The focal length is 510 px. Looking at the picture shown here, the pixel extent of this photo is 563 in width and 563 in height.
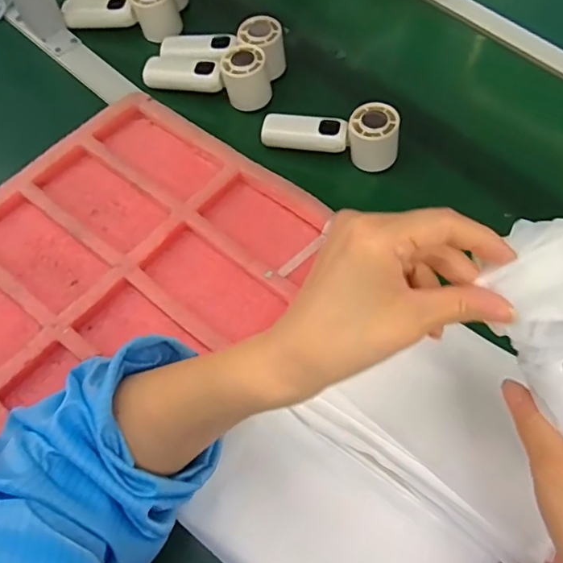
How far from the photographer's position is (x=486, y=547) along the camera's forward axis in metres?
0.38

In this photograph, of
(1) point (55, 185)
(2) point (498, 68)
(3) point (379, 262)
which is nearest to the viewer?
(3) point (379, 262)

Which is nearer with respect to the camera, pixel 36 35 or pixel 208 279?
pixel 208 279

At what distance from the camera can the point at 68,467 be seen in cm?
32.1

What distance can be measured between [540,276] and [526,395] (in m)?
0.08

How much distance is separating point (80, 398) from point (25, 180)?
0.31 m

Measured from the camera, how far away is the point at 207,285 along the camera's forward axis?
1.623 feet

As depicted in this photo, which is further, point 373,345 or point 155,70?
point 155,70

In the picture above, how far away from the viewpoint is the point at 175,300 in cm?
48.9

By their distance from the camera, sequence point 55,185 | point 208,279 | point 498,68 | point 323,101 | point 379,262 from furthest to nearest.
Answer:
1. point 498,68
2. point 323,101
3. point 55,185
4. point 208,279
5. point 379,262

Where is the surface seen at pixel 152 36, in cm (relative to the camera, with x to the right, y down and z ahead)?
(-17.1, -32.5, 68.0)

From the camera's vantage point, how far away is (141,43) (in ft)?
2.25

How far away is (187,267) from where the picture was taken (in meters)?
0.50

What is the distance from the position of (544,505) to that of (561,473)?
0.02 meters

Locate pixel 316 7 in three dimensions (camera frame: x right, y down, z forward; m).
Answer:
(0.063, -0.483, 0.903)

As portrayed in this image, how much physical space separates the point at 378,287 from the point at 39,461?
231mm

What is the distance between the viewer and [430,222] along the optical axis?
0.807 feet

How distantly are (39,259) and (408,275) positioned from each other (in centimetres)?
38.5

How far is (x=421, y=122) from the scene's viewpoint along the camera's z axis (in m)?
0.74

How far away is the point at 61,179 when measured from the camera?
0.56m

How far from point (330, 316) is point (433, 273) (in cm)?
7.0

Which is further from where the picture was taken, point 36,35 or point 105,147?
point 36,35

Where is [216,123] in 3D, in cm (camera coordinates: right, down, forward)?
(-8.3, -20.0, 64.7)
